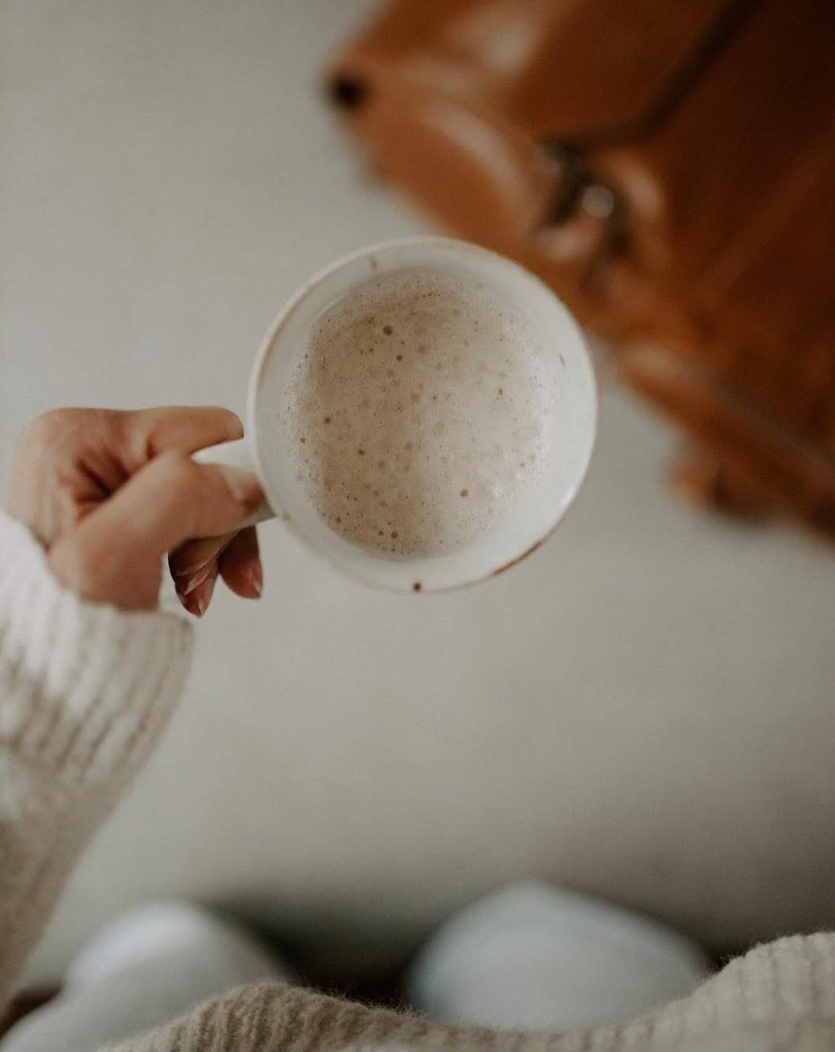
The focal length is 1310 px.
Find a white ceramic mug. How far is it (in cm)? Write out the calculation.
Position in the image: (533, 501)
Opposite edges: (195, 454), (596, 391)
Span in the image = √((596 − 195)² + (454 − 391)²) = 406 px
Real span ≈ 10.6 cm
Distance from the camera = focal length × real span ÷ span in the image = 1310 × 10.6 ÷ 406 = 34.2 cm
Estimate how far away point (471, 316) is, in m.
0.361
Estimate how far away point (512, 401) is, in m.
0.368
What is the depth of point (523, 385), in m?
0.365
